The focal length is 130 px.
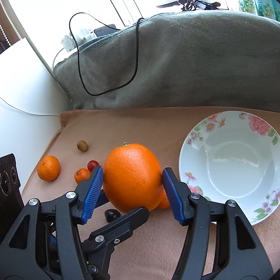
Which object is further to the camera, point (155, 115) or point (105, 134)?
point (105, 134)

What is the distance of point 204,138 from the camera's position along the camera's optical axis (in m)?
0.192

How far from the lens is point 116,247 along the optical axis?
5.76 inches

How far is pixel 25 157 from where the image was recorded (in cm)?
31.3

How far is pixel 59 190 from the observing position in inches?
10.15

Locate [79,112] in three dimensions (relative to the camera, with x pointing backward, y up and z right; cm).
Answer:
(-40.4, 9.2, -20.1)

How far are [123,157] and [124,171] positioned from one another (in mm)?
14

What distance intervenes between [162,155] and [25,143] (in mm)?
417

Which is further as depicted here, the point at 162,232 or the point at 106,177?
the point at 162,232

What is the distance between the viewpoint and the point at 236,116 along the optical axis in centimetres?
17.9

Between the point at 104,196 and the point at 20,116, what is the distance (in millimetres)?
387

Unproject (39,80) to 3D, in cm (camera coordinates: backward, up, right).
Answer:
(-32.1, 20.2, -33.7)

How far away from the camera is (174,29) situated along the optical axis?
0.139 m

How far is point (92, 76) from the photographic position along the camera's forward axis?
27.5cm

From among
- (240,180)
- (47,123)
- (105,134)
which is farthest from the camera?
(47,123)

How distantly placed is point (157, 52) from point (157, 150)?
170 mm

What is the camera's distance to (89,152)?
0.990 feet
